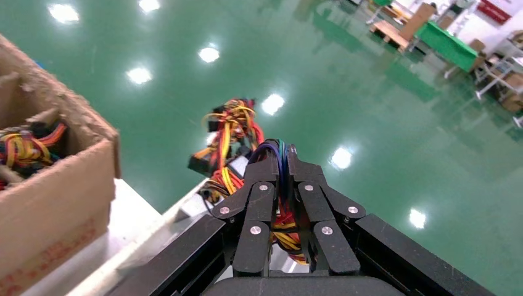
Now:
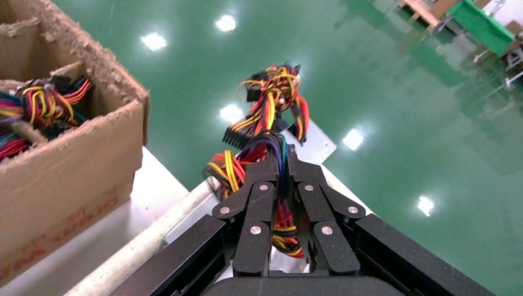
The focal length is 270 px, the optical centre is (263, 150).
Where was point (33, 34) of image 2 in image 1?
[13, 87]
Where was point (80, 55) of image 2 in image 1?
[55, 103]
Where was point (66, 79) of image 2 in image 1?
[42, 124]
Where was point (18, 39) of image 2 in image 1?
[1, 91]
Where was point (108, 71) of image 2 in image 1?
[80, 115]
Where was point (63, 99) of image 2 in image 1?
[39, 142]
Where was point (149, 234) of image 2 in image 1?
[118, 259]
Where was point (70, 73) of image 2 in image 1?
[45, 119]
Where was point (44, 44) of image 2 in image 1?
[22, 95]
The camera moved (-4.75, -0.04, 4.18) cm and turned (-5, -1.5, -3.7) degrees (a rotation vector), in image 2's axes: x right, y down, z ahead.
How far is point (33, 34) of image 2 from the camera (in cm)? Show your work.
Same point in image 1: (13, 87)
Lens distortion: small
Corrected for the turn = (13, 87) rotated by (5, 1.5, 3.7) degrees = (25, 47)
Disparity in y = 47 - 34 = 13 px
Pixels from centre = 47 - 150 = -103 px
Depth = (focal length · move down - pixels from centre · move ahead) / disparity = (270 · (-0.04) - (-103) · 4.18) / 13 = (-10.8 - (-430.54)) / 13 = 419.74 / 13 = 32.3 cm
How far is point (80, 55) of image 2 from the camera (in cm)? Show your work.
Same point in image 1: (55, 103)
Lens distortion: small
Corrected for the turn = (55, 103) rotated by (5, 1.5, 3.7) degrees = (66, 66)
Disparity in x = 66 - 80 = -14 px
Pixels from centre = 66 - 263 = -197 px
Depth = (focal length · move right - pixels from centre · move ahead) / disparity = (270 · (-4.75) - (-197) · 4.18) / (-14) = (-1282.5 - (-823.46)) / (-14) = -459.04 / (-14) = 32.8 cm
